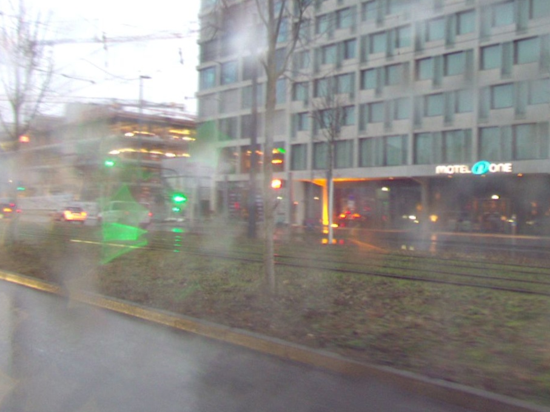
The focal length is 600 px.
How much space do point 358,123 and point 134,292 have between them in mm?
42626

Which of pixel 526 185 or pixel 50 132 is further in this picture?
pixel 526 185

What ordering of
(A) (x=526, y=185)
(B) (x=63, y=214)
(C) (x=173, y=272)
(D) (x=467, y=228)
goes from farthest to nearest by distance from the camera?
(D) (x=467, y=228) → (B) (x=63, y=214) → (A) (x=526, y=185) → (C) (x=173, y=272)

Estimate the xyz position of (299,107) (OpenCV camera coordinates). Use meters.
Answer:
(2.42, -8.86, 55.92)

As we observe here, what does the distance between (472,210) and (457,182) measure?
2.47 metres

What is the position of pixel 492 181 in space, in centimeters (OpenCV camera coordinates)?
(1588, -173, 4266)

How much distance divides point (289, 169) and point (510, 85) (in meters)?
23.1

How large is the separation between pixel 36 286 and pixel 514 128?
35.6 metres

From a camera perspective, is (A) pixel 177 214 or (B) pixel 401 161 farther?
(A) pixel 177 214

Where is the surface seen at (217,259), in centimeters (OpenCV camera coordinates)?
(-136, 129, 1524)

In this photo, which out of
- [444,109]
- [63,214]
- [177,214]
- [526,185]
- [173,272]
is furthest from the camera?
[177,214]

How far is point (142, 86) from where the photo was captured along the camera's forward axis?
3580 cm

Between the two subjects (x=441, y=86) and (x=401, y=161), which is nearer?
(x=441, y=86)

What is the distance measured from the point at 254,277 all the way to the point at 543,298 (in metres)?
5.13

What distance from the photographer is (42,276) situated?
36.9 feet

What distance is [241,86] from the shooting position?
218ft

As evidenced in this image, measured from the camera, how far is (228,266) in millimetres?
13393

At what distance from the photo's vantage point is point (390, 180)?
49809mm

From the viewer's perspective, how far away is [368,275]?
11067mm

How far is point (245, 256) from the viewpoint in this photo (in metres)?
16.1

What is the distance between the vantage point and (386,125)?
157ft

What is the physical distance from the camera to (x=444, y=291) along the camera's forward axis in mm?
9126

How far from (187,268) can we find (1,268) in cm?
358
